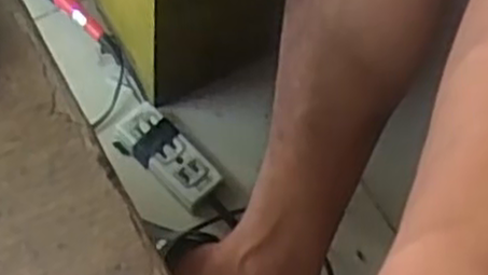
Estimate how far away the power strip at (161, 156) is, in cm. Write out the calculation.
Edges: (123, 117), (212, 192)
Physical size: about 11.1 cm
Size in the image = sqrt((212 - 123)^2 + (192 - 117)^2) = 116 px
Focal length: about 800 px
Depth = focal length * physical size / size in the image = 800 * 11.1 / 116 = 76.6 cm
